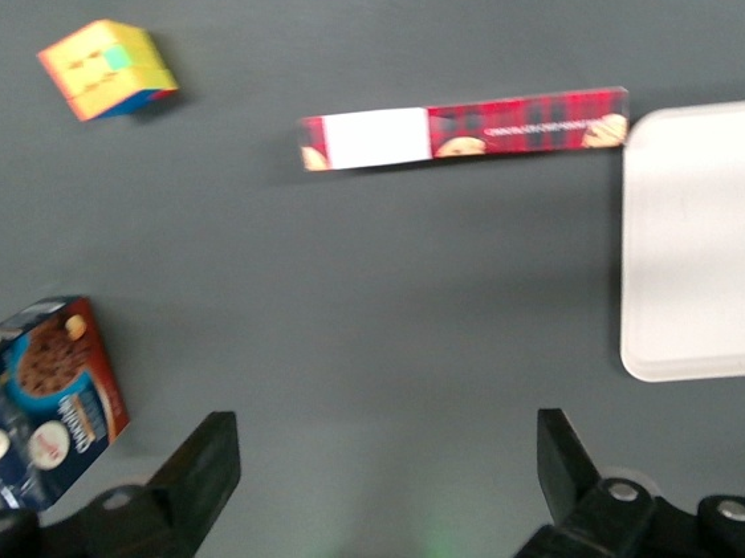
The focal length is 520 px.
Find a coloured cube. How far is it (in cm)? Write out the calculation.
Location: (106, 68)
Edge pixels: (63, 95), (154, 45)
Span in the image = sqrt((154 - 63)^2 + (95 - 45)^2) = 104 px
Actual span: about 8.0 cm
Depth = focal length * actual span / span in the image = 520 * 8.0 / 104 = 40.0 cm
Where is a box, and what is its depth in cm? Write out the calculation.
Location: (60, 411)
Edge pixels: (60, 297), (60, 496)
Span in the image = 496 - 297 = 199 px
Actual span: about 17.9 cm
Depth = focal length * actual span / span in the image = 520 * 17.9 / 199 = 46.8 cm
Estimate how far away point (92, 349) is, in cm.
50.4
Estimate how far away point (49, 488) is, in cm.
45.0
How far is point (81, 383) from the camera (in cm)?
49.0
